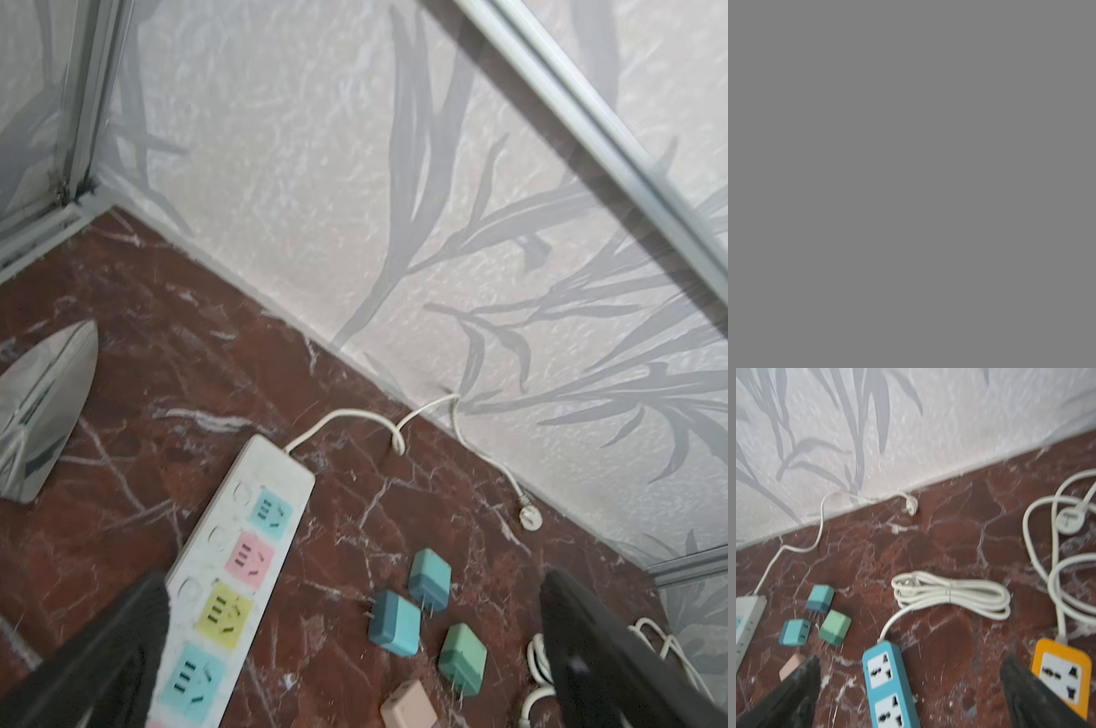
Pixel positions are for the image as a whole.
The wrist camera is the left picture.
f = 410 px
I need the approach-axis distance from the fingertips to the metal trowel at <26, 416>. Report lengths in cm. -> 20.1 cm
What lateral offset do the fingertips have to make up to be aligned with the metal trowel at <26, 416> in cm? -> left: 25.3 cm
